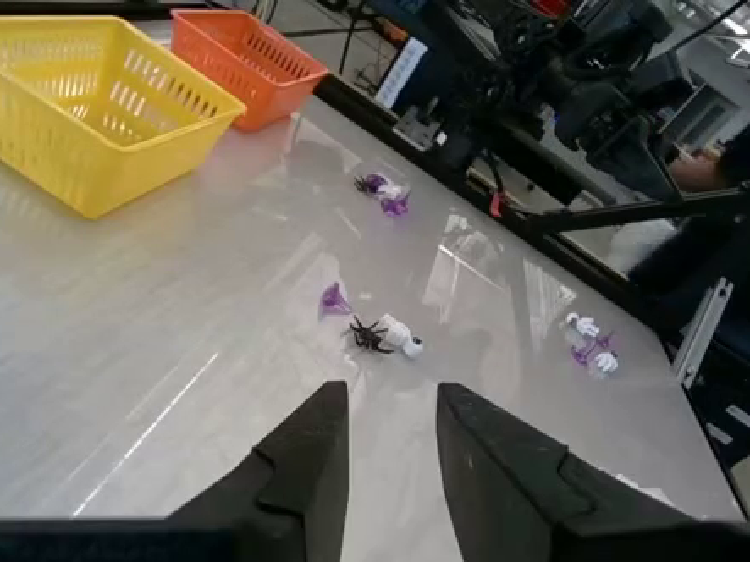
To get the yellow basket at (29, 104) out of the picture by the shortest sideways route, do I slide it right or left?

left

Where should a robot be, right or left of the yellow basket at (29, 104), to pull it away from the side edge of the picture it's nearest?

right

